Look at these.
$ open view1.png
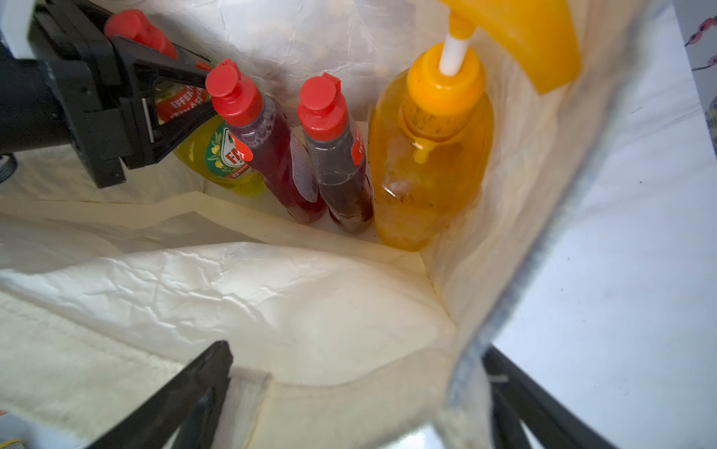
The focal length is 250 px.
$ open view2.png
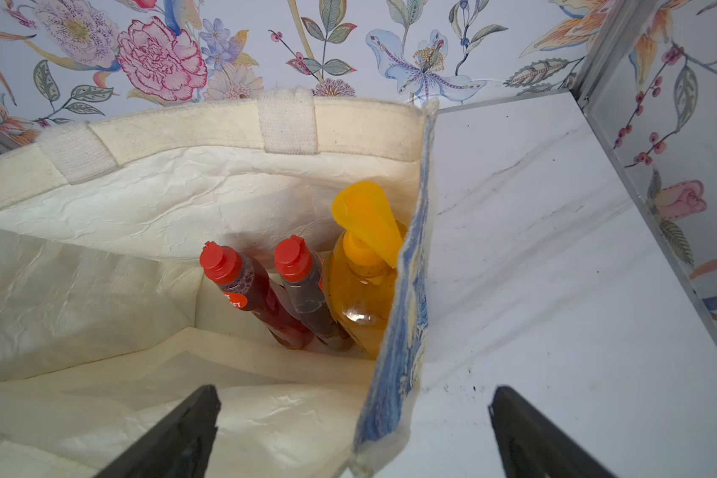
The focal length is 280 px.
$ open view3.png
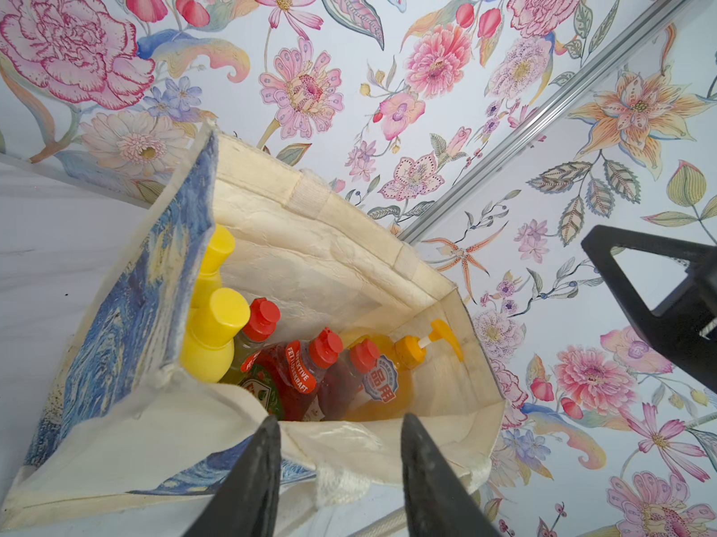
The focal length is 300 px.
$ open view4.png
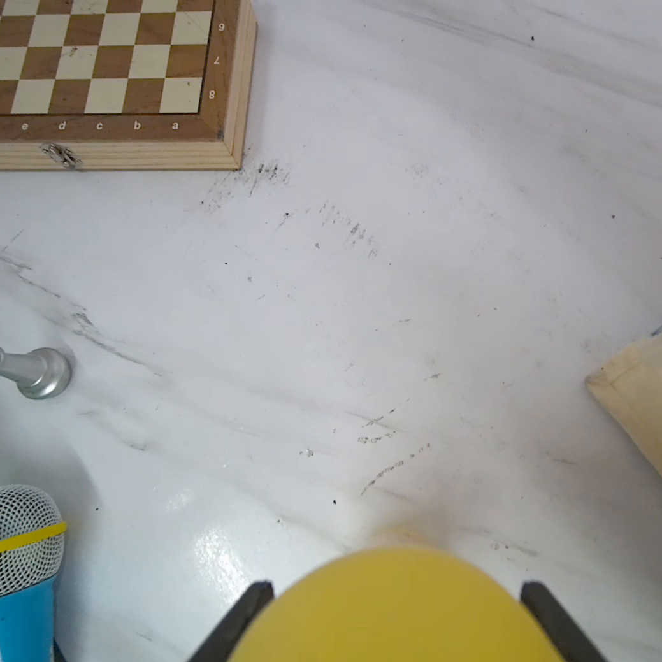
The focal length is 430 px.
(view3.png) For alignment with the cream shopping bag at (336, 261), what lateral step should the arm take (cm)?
Probably 0.7 centimetres to the left.
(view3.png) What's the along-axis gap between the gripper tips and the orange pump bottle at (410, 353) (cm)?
21.5 centimetres.
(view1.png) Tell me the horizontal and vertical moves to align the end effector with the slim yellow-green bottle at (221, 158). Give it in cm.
Approximately 12.4 centimetres to the left and 2.6 centimetres up.
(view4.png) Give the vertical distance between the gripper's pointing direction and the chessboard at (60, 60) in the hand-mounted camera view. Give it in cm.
It's 13.2 centimetres up.
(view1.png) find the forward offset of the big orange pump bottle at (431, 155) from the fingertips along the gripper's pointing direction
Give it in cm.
7.7 centimetres in the pointing direction.
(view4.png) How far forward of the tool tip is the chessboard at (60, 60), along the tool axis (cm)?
28.3 centimetres more.
